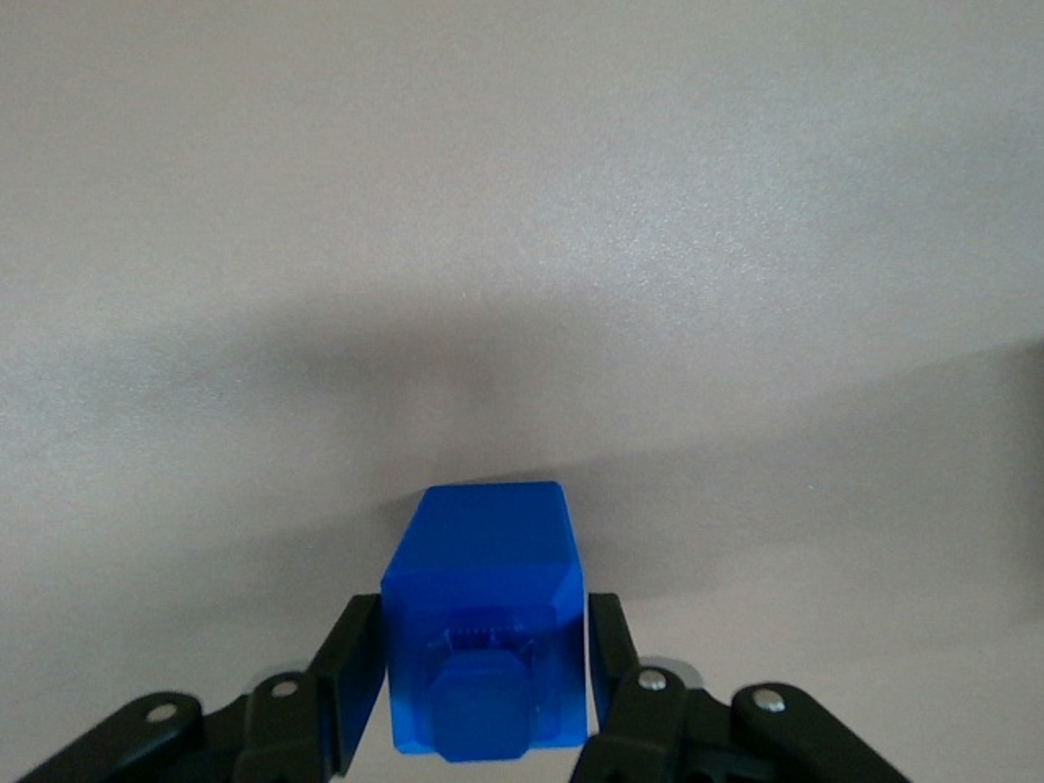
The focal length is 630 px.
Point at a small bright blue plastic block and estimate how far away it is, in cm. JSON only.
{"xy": [483, 578], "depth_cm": 14.3}
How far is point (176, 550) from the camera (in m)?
0.21
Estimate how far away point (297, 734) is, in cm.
9.4
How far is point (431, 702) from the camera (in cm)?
12.9
